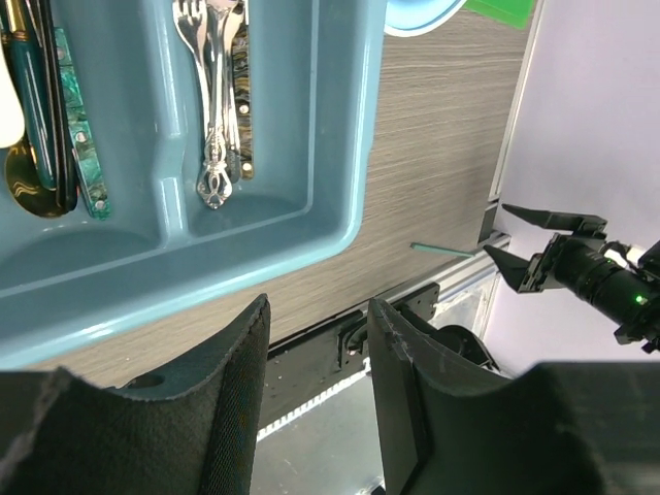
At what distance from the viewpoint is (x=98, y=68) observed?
228mm

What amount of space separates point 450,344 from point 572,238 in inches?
7.67

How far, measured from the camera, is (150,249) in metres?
0.27

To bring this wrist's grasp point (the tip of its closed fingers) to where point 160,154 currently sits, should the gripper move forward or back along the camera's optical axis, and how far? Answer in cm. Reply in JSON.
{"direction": "forward", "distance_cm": 8.4}

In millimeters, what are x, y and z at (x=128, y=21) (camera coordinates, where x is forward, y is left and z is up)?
(203, 103, 116)

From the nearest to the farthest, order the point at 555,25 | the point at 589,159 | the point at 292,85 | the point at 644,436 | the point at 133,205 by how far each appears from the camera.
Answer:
1. the point at 644,436
2. the point at 133,205
3. the point at 292,85
4. the point at 555,25
5. the point at 589,159

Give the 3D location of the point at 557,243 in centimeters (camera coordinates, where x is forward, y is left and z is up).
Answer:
(48.1, -27.1, 0.7)

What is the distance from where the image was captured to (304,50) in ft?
0.92

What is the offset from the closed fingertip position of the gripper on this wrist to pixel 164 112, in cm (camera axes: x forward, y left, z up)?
(6.6, 8.6, 9.2)

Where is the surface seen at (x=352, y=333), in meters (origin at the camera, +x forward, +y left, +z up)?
(0.541, -0.028, -0.112)

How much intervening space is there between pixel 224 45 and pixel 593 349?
0.74 m

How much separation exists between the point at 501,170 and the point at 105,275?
1.979 ft

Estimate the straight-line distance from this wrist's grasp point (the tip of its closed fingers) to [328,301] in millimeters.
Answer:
346

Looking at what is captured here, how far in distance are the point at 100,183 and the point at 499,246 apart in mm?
657

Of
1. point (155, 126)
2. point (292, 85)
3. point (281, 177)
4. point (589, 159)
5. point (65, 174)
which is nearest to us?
point (155, 126)

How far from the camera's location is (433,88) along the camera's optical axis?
449 millimetres

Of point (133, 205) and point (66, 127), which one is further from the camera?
point (133, 205)

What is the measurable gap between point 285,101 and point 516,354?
731mm

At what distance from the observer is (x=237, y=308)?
0.41 meters

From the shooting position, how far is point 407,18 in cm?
33.6

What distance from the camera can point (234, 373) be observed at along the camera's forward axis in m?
0.08

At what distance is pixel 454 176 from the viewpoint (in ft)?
1.80

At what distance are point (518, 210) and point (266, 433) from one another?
43.8cm

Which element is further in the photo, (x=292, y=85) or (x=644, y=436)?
(x=292, y=85)

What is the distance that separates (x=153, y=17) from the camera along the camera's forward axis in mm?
195

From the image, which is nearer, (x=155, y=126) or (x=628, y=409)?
(x=628, y=409)

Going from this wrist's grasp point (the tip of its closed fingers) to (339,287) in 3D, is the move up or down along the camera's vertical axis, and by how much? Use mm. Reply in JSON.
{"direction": "down", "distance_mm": 27}
